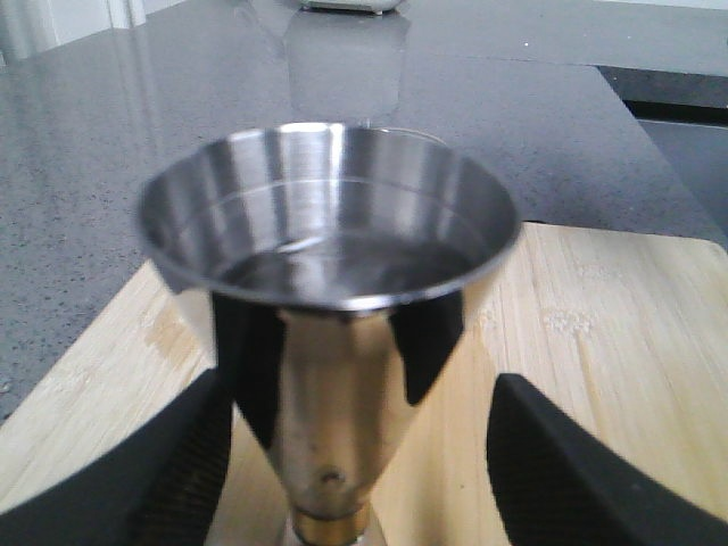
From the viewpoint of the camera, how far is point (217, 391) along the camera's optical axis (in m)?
0.100

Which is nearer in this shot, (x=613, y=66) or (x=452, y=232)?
(x=452, y=232)

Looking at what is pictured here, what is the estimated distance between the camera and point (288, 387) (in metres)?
0.065

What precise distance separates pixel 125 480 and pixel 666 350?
0.682ft

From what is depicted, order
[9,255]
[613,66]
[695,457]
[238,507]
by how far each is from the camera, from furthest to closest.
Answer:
1. [613,66]
2. [9,255]
3. [695,457]
4. [238,507]

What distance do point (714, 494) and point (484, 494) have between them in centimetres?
6.9

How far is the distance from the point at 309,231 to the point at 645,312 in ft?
0.637

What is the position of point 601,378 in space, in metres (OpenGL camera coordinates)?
(0.086, -0.047, -0.205)

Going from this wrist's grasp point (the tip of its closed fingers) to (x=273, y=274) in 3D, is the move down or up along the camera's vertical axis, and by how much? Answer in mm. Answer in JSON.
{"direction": "up", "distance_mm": 29}

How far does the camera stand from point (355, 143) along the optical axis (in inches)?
3.68

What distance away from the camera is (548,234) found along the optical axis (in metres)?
0.292

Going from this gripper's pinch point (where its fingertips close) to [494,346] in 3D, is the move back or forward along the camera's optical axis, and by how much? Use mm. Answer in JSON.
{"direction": "forward", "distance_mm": 101}

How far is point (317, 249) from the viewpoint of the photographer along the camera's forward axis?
9.8 cm

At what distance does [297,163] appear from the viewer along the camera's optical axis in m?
0.093

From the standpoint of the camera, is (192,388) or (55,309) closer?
(192,388)

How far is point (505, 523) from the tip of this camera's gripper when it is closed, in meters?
0.034

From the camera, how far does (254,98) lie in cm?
52.5

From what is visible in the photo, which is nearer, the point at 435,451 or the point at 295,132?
the point at 295,132

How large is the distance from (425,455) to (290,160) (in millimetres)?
116

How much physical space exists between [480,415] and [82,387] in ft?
0.439

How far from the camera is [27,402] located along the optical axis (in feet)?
0.603

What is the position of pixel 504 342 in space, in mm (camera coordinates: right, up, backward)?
(55, -36, -219)

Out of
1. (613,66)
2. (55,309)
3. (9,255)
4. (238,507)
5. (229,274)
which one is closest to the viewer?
(229,274)

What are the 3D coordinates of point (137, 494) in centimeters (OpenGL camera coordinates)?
(-2.8, -3.0, -7.0)

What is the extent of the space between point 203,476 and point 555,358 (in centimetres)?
15.4

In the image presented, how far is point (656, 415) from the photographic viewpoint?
0.626 ft

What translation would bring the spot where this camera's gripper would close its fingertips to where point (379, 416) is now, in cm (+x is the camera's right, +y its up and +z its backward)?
(0.2, 1.2, 4.5)
